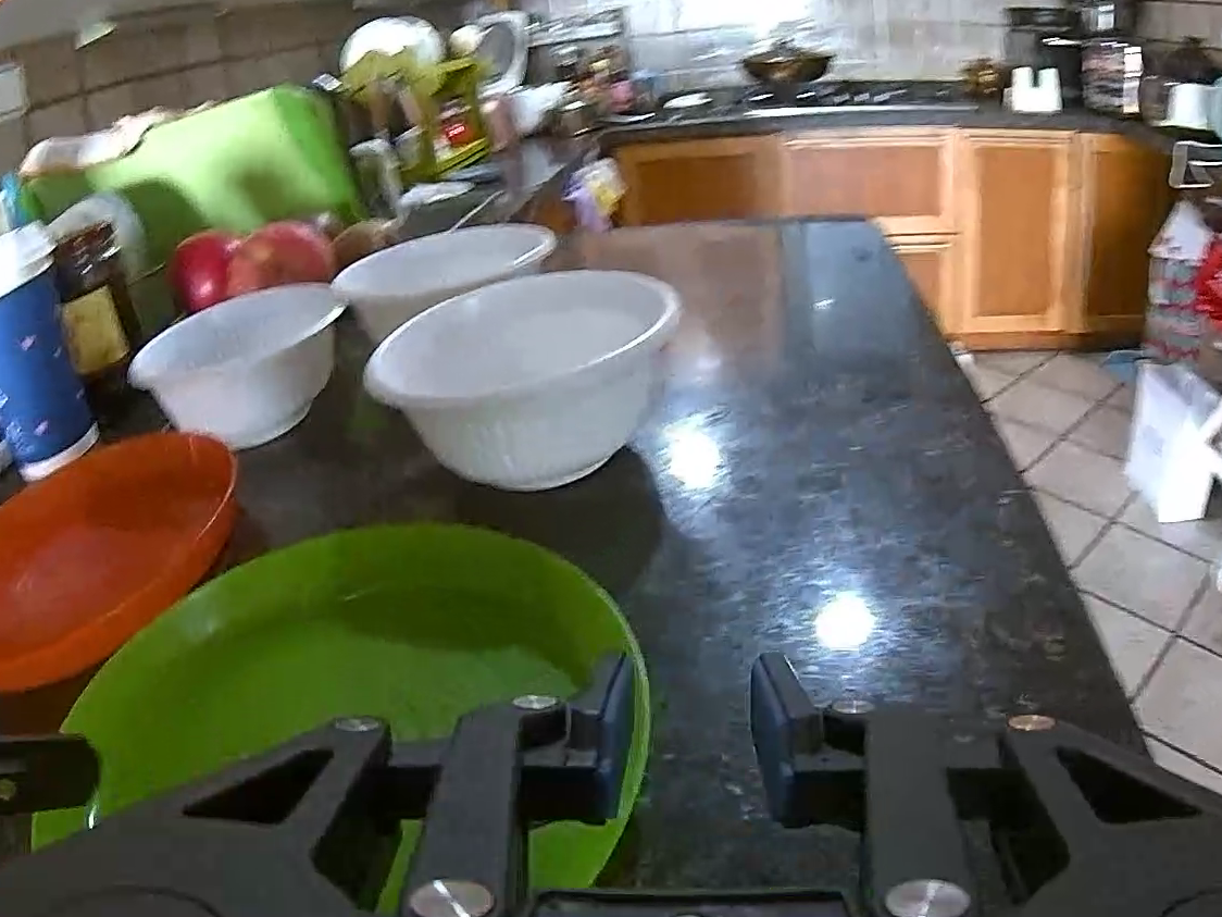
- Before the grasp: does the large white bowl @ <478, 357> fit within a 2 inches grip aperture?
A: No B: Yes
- A
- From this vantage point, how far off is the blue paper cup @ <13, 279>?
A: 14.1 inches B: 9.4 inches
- A
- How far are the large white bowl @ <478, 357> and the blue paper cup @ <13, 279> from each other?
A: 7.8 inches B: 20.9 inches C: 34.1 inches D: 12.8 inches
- D
